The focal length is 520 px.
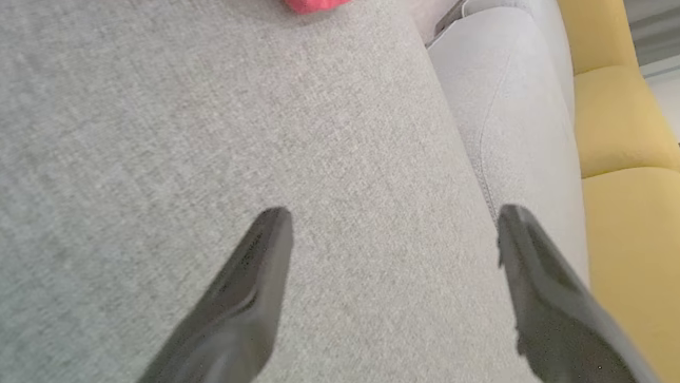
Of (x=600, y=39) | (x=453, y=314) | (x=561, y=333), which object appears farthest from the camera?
(x=600, y=39)

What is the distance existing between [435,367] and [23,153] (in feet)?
0.62

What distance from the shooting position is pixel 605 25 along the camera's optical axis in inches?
99.33

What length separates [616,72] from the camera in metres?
2.44

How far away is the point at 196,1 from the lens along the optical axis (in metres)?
0.17

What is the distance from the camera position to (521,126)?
30.44 inches

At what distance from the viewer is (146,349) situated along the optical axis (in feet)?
0.43

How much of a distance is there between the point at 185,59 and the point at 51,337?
0.08 metres

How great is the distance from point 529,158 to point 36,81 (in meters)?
0.71

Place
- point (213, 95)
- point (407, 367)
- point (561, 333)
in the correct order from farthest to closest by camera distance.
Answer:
point (407, 367)
point (213, 95)
point (561, 333)

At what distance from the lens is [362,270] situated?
20.9 cm

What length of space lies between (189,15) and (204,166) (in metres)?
0.05

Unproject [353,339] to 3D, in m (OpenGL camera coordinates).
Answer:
(0.006, -0.055, -0.195)

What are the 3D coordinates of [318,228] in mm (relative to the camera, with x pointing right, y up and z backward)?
(-7, -14, -192)

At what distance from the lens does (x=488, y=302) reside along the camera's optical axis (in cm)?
33.0

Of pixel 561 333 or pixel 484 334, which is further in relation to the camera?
pixel 484 334

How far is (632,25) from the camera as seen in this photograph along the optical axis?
3.28 meters

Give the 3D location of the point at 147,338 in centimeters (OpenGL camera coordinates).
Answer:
(-4.7, -3.6, -13.1)

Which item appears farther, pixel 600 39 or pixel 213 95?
pixel 600 39

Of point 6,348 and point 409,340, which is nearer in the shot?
point 6,348

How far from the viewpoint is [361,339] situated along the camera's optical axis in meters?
0.20

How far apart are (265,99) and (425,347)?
13.4 centimetres

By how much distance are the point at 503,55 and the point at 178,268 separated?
0.96 meters
